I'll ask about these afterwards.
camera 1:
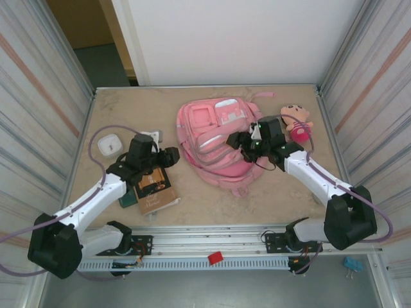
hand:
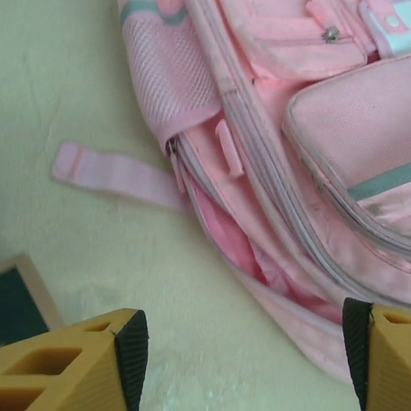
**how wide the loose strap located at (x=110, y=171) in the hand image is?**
2.7cm

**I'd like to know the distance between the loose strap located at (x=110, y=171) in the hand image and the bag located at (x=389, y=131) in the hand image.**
18.6cm

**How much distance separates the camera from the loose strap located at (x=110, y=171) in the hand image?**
22.7cm

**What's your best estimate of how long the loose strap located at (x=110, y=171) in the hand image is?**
7.9cm

